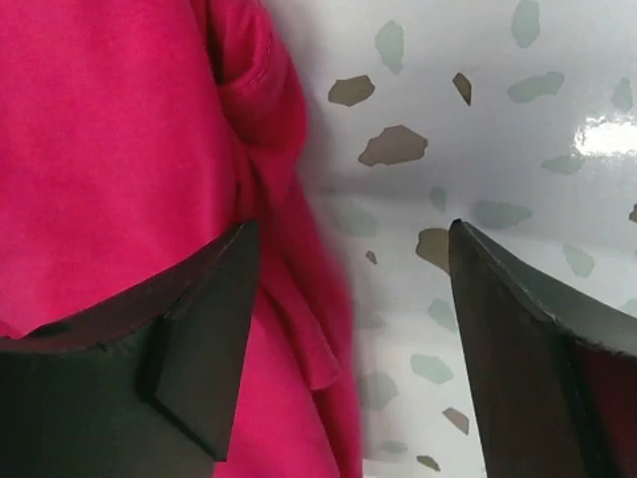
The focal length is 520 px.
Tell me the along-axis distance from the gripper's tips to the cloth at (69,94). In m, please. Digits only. 0.033
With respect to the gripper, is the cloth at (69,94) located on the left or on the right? left
